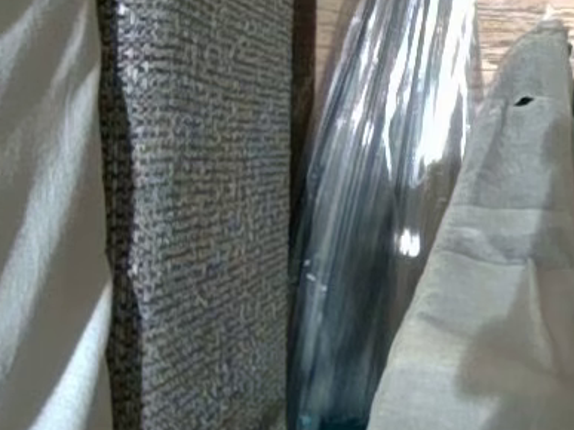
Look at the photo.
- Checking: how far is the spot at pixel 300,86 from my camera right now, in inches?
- Around 24 inches
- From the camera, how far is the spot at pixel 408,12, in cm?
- Around 56 centimeters
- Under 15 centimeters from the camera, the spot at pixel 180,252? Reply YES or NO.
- NO
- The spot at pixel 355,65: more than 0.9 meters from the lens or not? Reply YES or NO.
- NO
